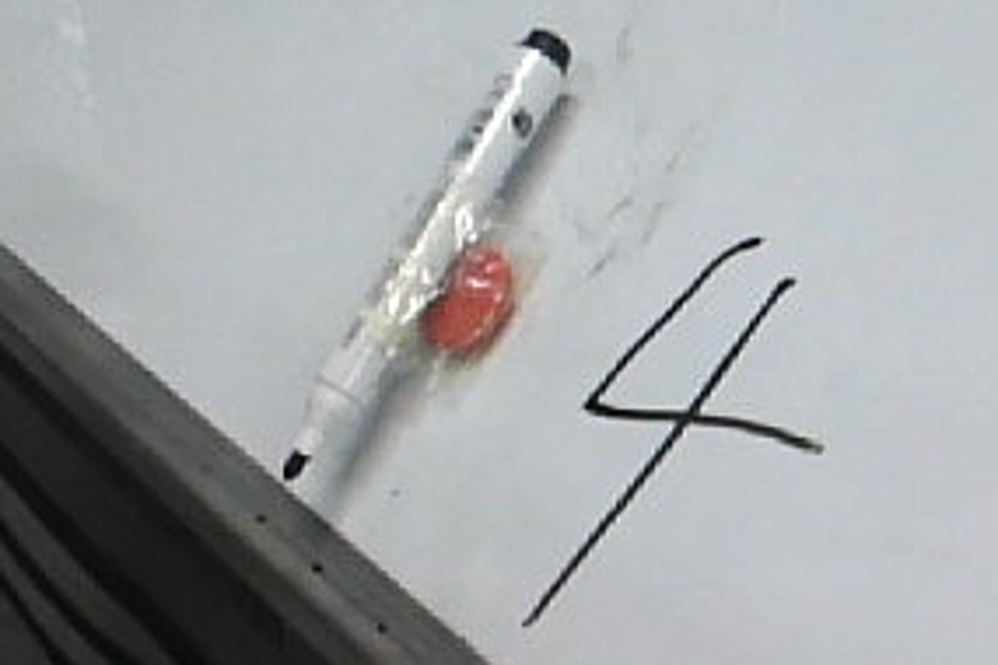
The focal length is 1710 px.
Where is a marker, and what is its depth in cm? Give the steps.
Location: (509, 124)
Edges: (294, 478), (557, 40)
Size in pixels = sqrt((557 - 294)^2 + (478 - 40)^2) = 511 px
Actual size ≈ 12.7 cm
Distance from the camera = focal length * actual size / size in pixels = 1710 * 12.7 / 511 = 42.5 cm
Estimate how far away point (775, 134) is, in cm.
39.2
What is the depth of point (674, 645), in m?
0.36
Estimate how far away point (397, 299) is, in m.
0.42
